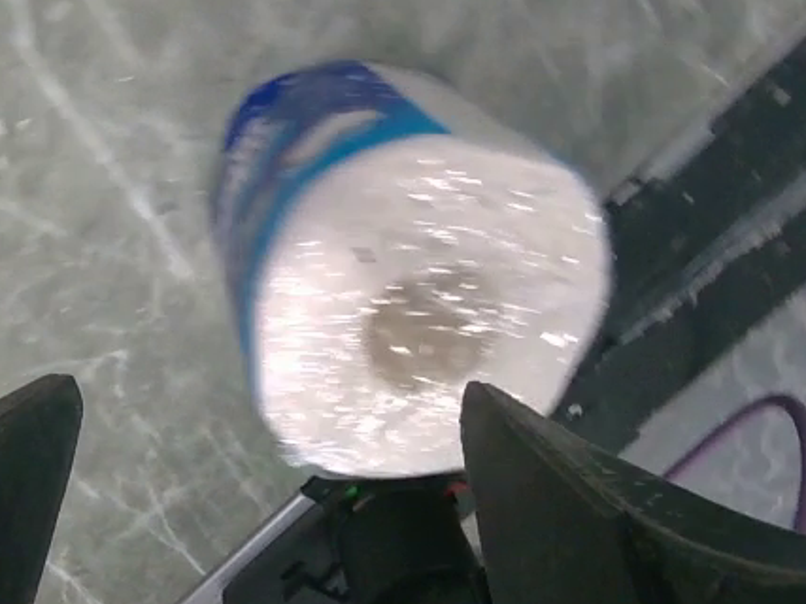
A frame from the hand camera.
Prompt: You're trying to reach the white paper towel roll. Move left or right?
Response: right

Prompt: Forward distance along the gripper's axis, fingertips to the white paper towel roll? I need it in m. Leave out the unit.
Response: 0.048

